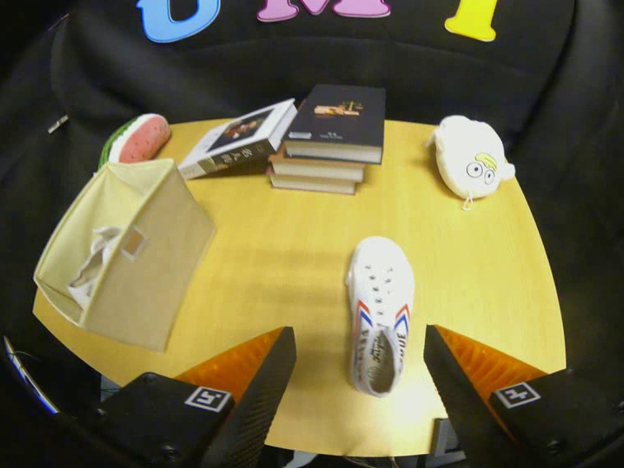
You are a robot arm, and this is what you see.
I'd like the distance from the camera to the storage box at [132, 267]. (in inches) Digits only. 10.9
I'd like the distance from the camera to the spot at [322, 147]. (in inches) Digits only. 16.4
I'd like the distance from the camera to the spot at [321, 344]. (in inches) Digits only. 13.2
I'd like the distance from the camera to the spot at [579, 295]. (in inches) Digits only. 19.5
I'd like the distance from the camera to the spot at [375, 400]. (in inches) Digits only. 10.8
